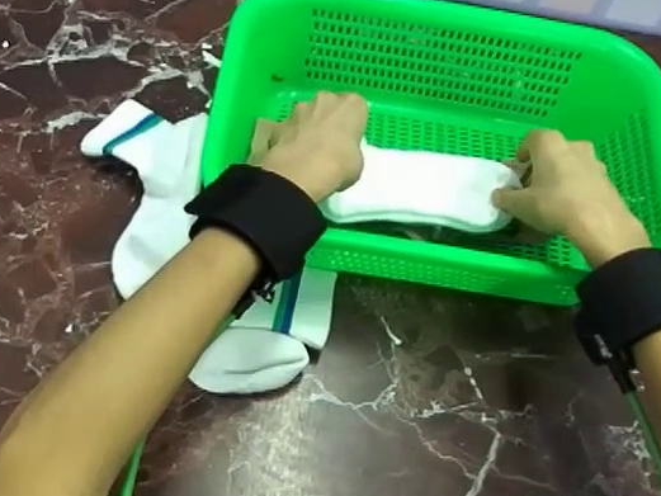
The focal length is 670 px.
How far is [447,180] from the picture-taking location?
1.918 feet

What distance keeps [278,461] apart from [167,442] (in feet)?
0.276

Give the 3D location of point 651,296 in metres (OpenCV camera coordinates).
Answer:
(0.195, 0.031, 0.425)

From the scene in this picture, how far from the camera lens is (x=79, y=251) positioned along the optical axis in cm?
54.8

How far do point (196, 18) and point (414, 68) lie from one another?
233mm

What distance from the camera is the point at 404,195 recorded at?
0.574 meters

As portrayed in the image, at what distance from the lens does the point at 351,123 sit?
18.91 inches

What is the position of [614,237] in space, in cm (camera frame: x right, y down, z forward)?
(18.2, -0.5, 45.2)

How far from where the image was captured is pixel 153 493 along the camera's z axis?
0.455 metres

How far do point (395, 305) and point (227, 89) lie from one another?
22.3 centimetres

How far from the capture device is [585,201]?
18.54 inches

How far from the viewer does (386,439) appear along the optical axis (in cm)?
50.4

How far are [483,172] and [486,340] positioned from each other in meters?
0.145

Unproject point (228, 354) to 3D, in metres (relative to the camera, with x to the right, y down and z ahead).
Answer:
(-0.078, 0.081, 0.498)

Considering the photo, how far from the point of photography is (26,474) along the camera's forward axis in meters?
0.286

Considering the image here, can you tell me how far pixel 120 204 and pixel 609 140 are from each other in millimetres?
447

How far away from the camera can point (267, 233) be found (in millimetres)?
389

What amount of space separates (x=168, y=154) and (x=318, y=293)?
182mm
